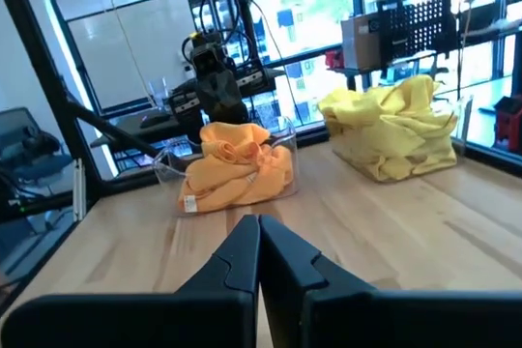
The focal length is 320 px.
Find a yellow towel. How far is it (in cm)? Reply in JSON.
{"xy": [390, 133], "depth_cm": 47.3}
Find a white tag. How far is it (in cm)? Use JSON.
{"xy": [189, 198], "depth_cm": 55.8}
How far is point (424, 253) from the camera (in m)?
0.34
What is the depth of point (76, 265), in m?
0.51
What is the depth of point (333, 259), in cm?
36.9
